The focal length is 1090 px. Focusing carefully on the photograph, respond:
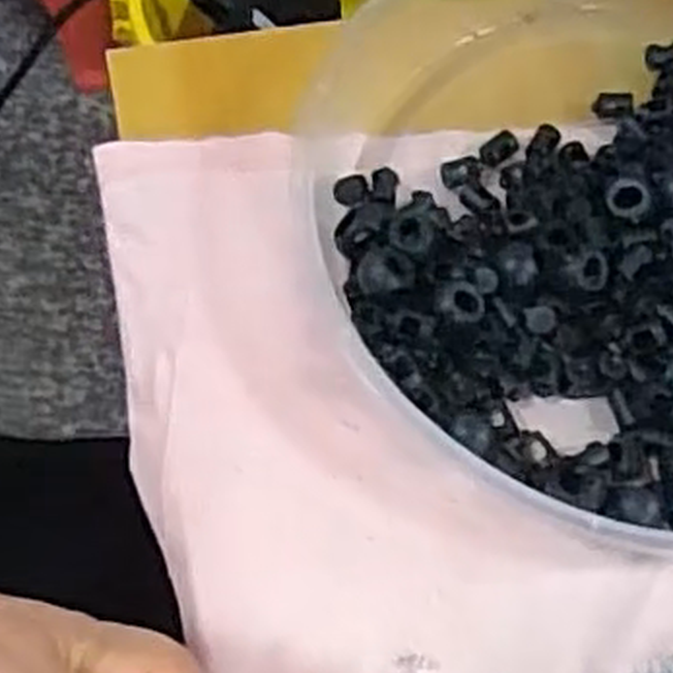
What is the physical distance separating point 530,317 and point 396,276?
1.84 inches

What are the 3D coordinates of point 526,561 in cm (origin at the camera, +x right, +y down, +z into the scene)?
(5.7, 6.7, 32.1)

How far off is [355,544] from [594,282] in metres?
0.114

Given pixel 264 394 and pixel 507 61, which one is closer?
pixel 264 394

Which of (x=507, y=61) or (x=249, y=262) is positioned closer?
(x=249, y=262)

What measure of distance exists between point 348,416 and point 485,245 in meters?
0.073

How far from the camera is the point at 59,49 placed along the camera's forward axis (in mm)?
1024

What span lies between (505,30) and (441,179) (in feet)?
0.252

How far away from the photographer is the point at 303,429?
1.124 ft

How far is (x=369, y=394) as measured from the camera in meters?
0.347

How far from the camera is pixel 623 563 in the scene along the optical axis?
12.69 inches

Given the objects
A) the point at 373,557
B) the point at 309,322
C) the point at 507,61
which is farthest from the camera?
the point at 507,61

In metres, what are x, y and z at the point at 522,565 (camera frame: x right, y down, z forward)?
(0.056, 0.068, 0.321)

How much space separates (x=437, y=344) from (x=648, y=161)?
103mm

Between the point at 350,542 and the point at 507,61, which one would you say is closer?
the point at 350,542

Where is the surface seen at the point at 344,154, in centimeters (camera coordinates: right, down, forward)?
(0.3, -6.4, 38.4)

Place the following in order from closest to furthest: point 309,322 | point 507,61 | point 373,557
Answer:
point 373,557 → point 309,322 → point 507,61

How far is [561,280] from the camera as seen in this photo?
1.154 ft

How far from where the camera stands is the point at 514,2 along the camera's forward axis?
1.371ft

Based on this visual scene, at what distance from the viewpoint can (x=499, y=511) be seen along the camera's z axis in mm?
327

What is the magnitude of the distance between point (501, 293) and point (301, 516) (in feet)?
0.319

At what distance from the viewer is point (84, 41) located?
3.361ft

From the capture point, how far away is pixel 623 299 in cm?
34.7
